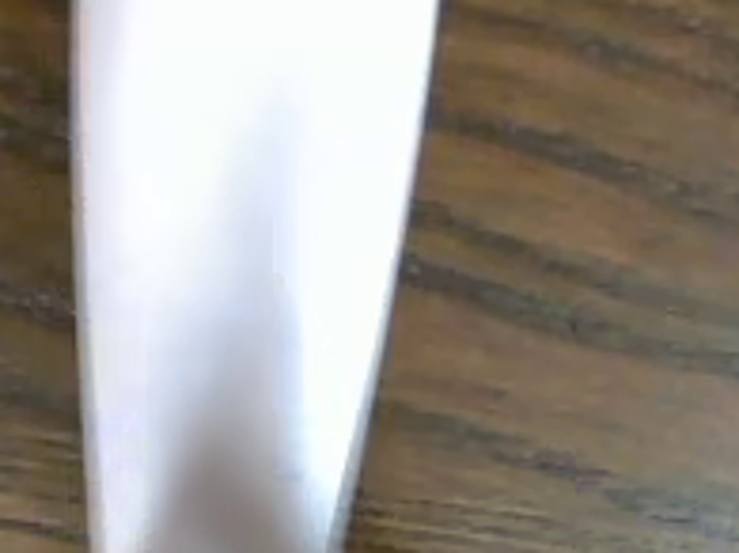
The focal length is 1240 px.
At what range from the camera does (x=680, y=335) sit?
90 millimetres

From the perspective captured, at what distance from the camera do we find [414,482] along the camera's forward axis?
0.299ft

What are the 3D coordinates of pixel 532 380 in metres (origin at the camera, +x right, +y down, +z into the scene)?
(0.012, 0.008, 0.090)

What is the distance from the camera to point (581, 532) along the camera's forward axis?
0.093 meters

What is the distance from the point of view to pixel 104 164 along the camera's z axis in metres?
0.078

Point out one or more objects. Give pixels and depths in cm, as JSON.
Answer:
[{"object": "white spoon handle", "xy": [248, 251], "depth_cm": 7.9}]

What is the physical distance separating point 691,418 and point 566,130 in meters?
0.023

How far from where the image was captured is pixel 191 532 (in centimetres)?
8.4

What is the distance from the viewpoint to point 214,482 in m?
0.083

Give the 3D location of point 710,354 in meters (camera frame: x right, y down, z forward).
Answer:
(0.024, 0.006, 0.091)

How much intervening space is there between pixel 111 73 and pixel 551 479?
43 mm

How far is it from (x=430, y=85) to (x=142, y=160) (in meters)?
0.021

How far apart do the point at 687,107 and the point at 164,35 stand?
0.036 meters

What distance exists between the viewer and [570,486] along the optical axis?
0.302ft

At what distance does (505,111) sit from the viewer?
86 mm
